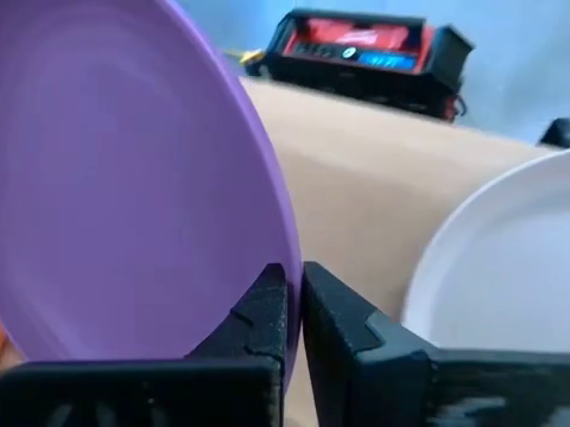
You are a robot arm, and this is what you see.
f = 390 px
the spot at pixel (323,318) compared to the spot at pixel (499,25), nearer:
the spot at pixel (323,318)
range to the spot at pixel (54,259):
15.7 centimetres
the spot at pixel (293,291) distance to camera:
9.3 centimetres
